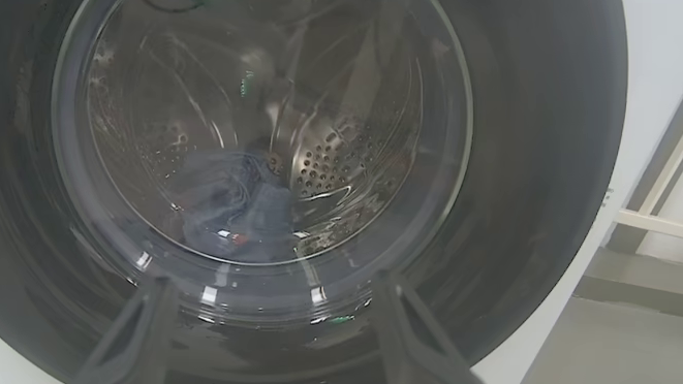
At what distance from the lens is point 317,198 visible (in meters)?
0.40

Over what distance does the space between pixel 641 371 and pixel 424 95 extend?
1.13 m

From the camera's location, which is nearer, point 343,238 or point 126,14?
point 126,14

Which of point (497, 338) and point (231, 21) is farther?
point (497, 338)

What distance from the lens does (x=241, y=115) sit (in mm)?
362

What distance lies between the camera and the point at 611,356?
3.933ft

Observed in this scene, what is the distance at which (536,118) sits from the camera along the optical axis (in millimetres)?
362

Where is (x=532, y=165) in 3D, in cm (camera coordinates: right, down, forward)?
(13.5, -1.7, 37.4)

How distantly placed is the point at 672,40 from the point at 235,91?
0.31 m

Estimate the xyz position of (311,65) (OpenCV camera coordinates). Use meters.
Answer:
(-0.020, -0.086, 0.354)

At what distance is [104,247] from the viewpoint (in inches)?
14.51

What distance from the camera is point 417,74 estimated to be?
1.190 ft

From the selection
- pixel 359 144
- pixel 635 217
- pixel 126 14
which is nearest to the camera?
pixel 126 14

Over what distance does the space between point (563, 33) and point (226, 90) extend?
0.22 m

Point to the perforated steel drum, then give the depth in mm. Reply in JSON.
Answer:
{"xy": [351, 147], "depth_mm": 383}

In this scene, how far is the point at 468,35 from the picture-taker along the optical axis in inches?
13.64

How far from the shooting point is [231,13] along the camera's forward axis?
33.2 cm

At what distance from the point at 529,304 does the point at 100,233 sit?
0.34m
